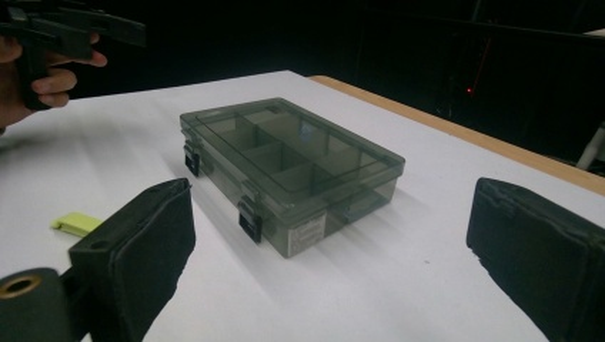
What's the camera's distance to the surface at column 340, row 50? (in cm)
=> 129.7 centimetres
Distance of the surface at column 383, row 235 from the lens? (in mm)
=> 258 millimetres
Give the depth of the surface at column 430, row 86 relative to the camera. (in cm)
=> 156.0 centimetres
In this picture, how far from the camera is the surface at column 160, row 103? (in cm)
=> 48.9 centimetres
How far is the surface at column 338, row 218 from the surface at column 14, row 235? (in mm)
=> 250 millimetres
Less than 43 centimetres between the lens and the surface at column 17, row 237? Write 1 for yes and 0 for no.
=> 1
